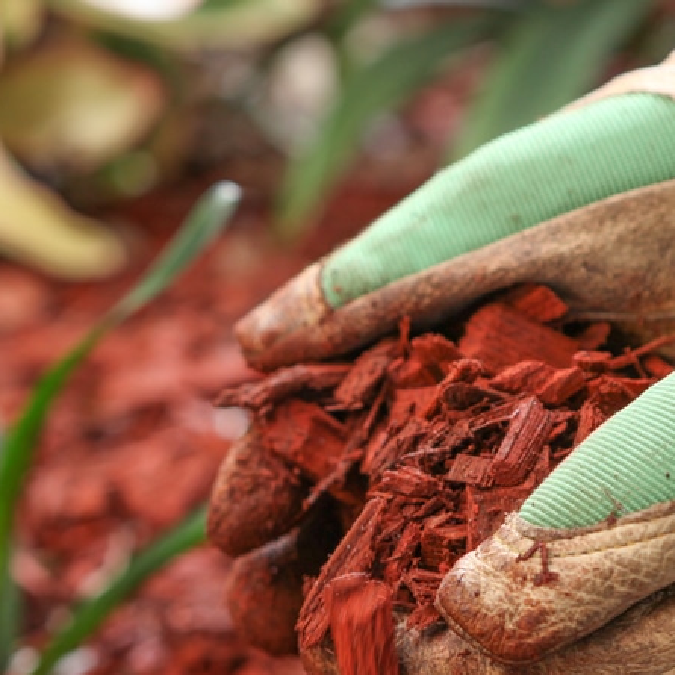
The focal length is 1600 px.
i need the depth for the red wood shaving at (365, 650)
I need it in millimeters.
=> 327 millimeters.
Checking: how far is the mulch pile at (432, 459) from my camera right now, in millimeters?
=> 352 millimeters.
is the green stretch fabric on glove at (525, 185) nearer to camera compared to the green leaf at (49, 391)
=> Yes.
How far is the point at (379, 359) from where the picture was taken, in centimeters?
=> 38.6 centimeters.
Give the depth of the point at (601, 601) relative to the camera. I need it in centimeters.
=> 31.5 centimeters.
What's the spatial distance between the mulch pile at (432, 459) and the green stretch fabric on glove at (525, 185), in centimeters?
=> 7.5 centimeters.
